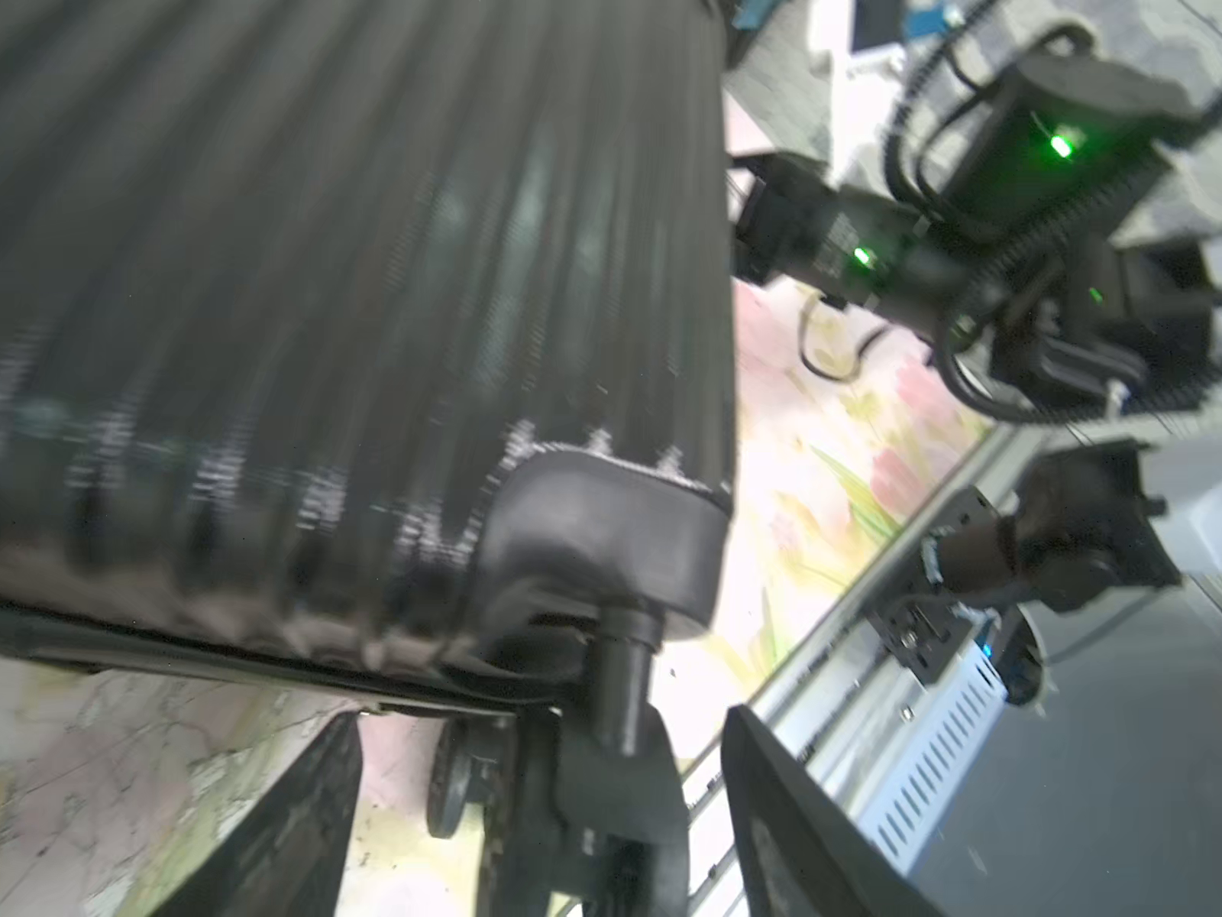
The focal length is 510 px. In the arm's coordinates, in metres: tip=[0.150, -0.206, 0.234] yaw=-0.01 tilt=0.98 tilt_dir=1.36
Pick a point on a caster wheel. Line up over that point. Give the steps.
Caster wheel: pixel (453, 762)
Where the gripper would land: (431, 738)
Offset right in the image ~ 0.008 m
Offset up in the image ~ -0.010 m
Image right, in the arm's axes = (cos(yaw), sin(yaw)) = (cos(-0.01), sin(-0.01)) = (1.000, -0.010)
Image up, in the arm's axes = (-sin(yaw), cos(yaw)) = (0.010, 1.000)
Move = offset right * image right + offset up * image up = 0.008 * (1.000, -0.010) + (-0.010) * (0.010, 1.000) = (0.008, -0.010) m
Goal = tip + move = (0.150, -0.206) + (0.008, -0.010) = (0.158, -0.216) m
Distance to move = sqrt(0.008**2 + (-0.010)**2) = 0.013 m
Lined up before moving (within 0.02 m)? 0.013 < 0.02, so yes
